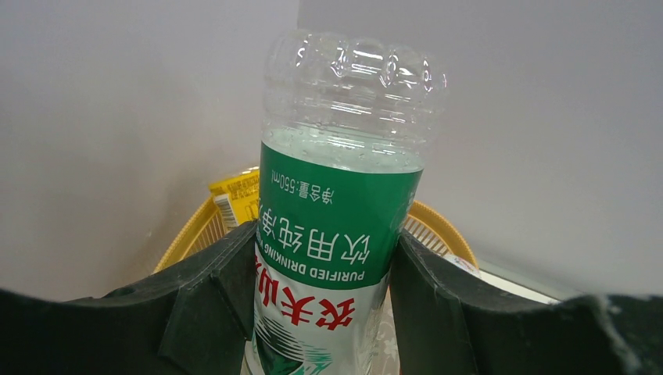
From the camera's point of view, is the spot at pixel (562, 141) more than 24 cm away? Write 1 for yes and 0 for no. 1
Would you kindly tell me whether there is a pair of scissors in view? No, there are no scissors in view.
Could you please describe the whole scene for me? A black two-fingered gripper is holding a clear plastic bottle upside down, with a green, white and red label. Behind it is a yellow slatted or perforated container with a yellow packet and other items in it. The background is a plain grey surface.
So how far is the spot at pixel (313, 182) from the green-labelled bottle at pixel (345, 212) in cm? 1.3 cm
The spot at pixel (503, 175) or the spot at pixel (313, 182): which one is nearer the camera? The spot at pixel (313, 182)
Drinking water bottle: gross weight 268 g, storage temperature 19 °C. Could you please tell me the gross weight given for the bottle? 268 g
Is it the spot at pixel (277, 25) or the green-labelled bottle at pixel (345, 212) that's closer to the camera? The green-labelled bottle at pixel (345, 212)
